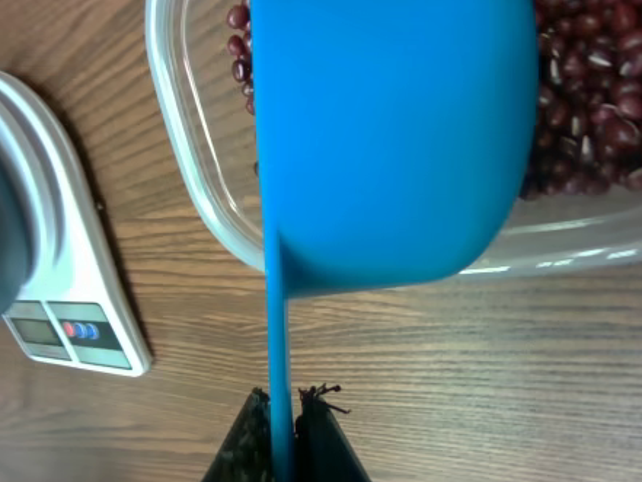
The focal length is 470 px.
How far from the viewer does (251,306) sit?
0.879ft

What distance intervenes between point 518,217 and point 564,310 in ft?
0.257

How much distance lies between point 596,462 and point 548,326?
0.209 ft

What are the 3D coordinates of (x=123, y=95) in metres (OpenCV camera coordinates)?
(-0.112, -0.082, 0.262)

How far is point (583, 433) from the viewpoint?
7.87 inches

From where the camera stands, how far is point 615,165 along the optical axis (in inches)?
4.69

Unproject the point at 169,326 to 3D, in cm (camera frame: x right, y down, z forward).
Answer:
(-10.1, 5.7, 30.9)

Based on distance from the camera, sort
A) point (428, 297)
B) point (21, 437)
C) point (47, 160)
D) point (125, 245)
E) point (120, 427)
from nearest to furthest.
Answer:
point (428, 297), point (47, 160), point (125, 245), point (120, 427), point (21, 437)

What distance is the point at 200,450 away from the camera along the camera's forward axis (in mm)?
339

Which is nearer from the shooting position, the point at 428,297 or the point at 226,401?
the point at 428,297

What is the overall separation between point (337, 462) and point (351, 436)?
215 mm

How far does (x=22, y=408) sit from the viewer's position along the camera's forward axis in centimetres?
46.8

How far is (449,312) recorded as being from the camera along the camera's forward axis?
0.211 metres

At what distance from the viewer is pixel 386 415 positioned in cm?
24.7

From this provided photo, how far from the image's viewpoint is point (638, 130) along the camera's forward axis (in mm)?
115

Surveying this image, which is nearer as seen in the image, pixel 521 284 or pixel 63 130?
pixel 521 284

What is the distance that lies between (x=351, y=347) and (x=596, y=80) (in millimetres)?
164

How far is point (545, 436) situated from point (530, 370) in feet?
0.106

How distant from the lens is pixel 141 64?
0.814 ft

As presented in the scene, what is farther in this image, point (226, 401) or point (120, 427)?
point (120, 427)

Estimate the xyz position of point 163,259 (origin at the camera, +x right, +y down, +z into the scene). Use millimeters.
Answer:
(-98, 12, 290)

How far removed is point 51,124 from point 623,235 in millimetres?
293

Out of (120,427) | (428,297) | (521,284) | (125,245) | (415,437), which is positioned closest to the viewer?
(521,284)
